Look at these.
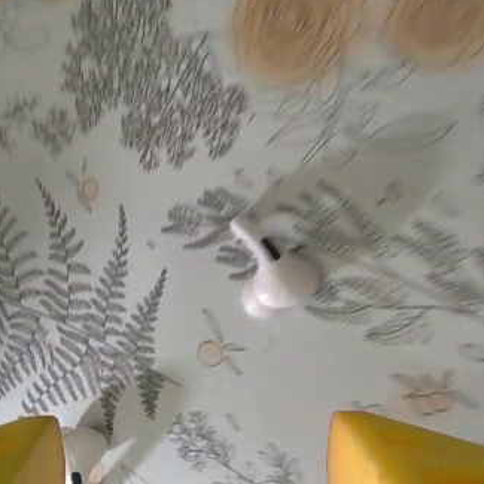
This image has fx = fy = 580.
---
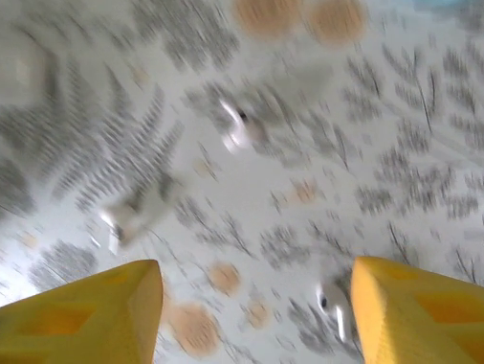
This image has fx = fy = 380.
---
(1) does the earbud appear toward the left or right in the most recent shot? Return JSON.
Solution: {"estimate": "right"}
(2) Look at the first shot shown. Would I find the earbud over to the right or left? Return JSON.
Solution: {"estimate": "left"}
